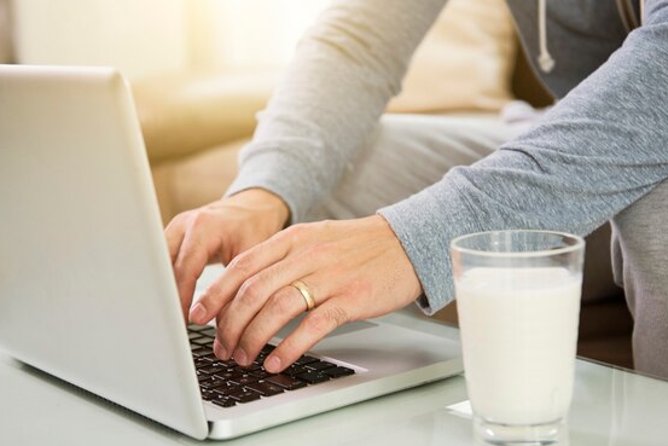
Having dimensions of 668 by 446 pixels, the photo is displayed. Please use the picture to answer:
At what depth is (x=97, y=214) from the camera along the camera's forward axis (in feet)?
2.03

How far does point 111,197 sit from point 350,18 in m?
0.77

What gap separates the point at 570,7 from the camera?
1.31 meters

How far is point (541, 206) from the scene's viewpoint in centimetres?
85

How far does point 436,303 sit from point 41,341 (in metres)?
0.30

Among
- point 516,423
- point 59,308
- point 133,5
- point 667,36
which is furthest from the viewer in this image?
point 133,5

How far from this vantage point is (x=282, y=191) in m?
1.10

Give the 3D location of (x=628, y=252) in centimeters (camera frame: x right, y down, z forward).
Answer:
(26, 3, 91)

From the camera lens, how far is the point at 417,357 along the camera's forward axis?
0.79 m

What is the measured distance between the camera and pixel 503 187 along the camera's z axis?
0.84m

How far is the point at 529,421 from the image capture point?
60 cm

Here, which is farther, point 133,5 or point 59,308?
point 133,5

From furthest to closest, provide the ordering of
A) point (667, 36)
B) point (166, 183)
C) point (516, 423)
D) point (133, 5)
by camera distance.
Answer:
point (133, 5), point (166, 183), point (667, 36), point (516, 423)

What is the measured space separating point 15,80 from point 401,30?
2.48 ft

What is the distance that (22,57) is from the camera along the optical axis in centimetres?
318

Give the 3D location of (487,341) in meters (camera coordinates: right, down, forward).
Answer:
(0.09, 0.07, 0.59)

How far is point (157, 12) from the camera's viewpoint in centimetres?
339

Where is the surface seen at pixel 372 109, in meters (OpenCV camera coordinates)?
(0.05, -0.14, 1.29)

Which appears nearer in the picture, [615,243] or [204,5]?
[615,243]

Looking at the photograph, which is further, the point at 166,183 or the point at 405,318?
the point at 166,183

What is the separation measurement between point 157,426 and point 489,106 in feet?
5.72

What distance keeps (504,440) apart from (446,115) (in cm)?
176

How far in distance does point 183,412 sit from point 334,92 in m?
0.66
